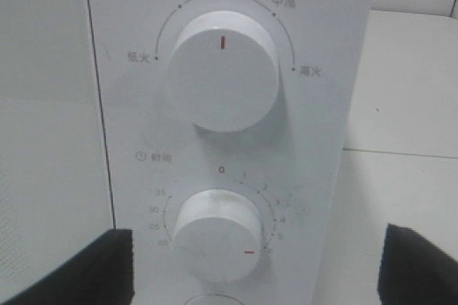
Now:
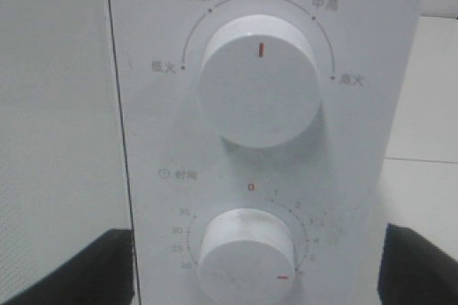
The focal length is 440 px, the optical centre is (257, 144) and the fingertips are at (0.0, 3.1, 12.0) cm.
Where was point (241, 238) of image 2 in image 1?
[210, 215]
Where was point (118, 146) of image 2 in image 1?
[98, 131]
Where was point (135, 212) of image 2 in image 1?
[115, 192]
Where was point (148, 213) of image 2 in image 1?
[127, 193]
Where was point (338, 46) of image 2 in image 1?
[297, 40]
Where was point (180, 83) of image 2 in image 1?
[154, 72]
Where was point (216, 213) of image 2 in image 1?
[189, 194]
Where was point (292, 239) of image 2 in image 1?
[260, 218]
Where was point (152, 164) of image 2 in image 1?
[130, 148]
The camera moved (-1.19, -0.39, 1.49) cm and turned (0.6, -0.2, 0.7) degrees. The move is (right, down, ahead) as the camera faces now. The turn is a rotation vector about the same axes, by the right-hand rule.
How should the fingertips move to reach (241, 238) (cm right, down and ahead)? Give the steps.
Same point in image 1: (210, 215)
Lens distortion: small
Without the rotation = (210, 215) rotated by (-0.6, 0.2, -0.7) degrees = (212, 220)
Parallax in x = 212 − 241 = -29 px
Pixels from centre = 212 − 257 = -45 px
Depth = (focal length × move right − pixels from centre × move ahead) / parallax = (440 × (-1.19) − (-45) × 1.49) / (-29) = (-523.6 − (-67.05)) / (-29) = -456.55 / (-29) = 15.7 cm
Right of the camera = (x − centre x) × depth / focal length = (241 − 257) × 15.7 / 440 = -0.6 cm
Down from the camera = (y − centre y) × depth / focal length = (238 − 144) × 15.7 / 440 = 3.4 cm
Offset = (right, down, depth) − fingertips = (-0.6, 3.4, 15.7) − (0.0, 3.1, 12.0) = (-0.6, 0.3, 3.7) cm
Between the fingers? no
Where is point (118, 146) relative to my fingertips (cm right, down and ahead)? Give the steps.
Same point in image 1: (98, 131)
Lens distortion: small
Without the rotation = (98, 131) rotated by (-0.6, 0.2, -0.7) degrees = (100, 138)
Parallax in x = 100 − 118 = -18 px
Pixels from centre = 100 − 257 = -157 px
Depth = (focal length × move right − pixels from centre × move ahead) / parallax = (440 × (-1.19) − (-157) × 1.49) / (-18) = (-523.6 − (-233.93)) / (-18) = -289.67 / (-18) = 16.1 cm
Right of the camera = (x − centre x) × depth / focal length = (118 − 257) × 16.1 / 440 = -5.1 cm
Down from the camera = (y − centre y) × depth / focal length = (146 − 144) × 16.1 / 440 = 0.1 cm
Offset = (right, down, depth) − fingertips = (-5.1, 0.1, 16.1) − (0.0, 3.1, 12.0) = (-5.1, -3.0, 4.1) cm
Between the fingers? no
